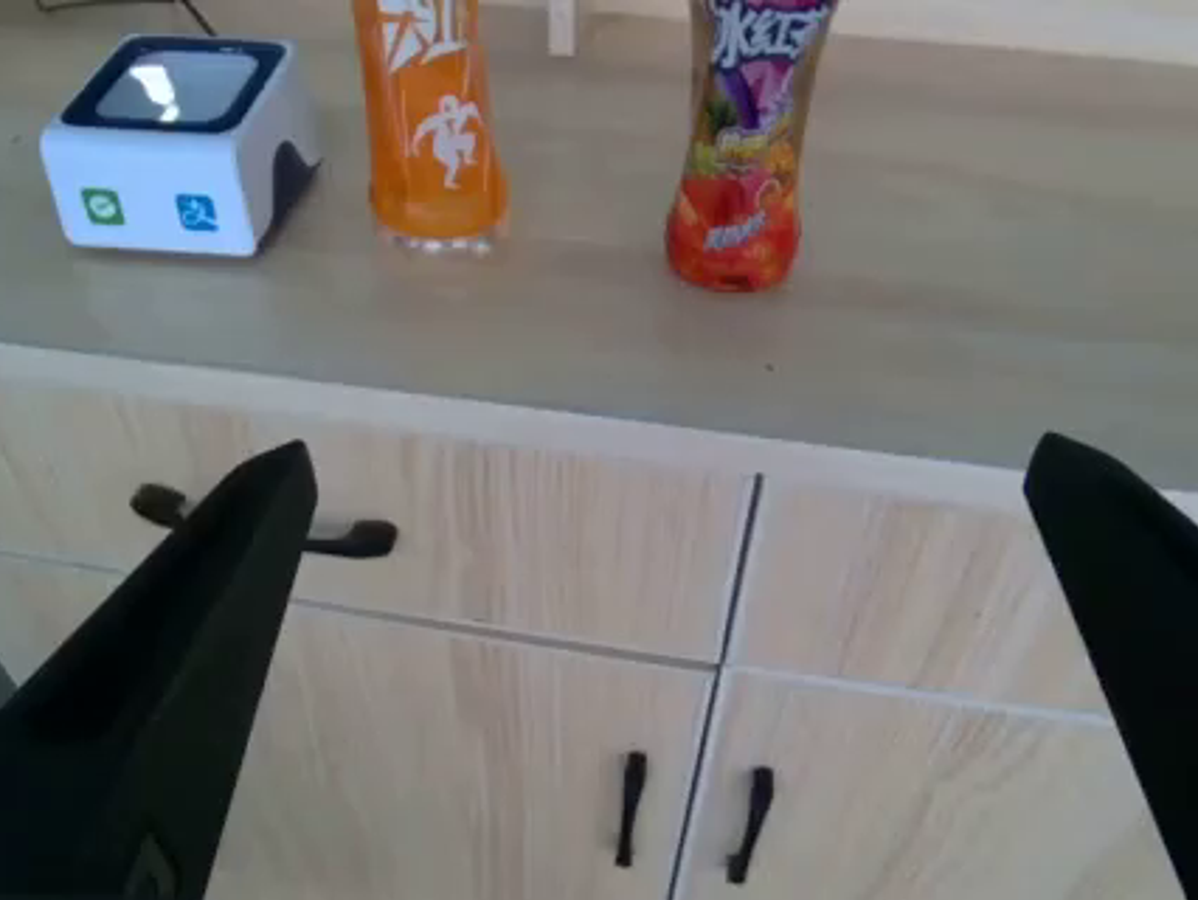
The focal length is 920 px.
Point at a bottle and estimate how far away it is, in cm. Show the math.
Position in the image: (434, 164)
Opposite edges: (370, 131), (488, 119)
Size in the image = √((488 - 370)² + (131 - 119)²) = 119 px
Physical size ≈ 5.1 cm
Depth = focal length × physical size / size in the image = 920 × 5.1 / 119 = 39.4 cm
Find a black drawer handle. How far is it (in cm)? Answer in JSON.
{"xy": [158, 504], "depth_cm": 44.0}
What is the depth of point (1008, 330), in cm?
42.5
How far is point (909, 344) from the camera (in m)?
0.413
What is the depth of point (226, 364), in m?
0.395
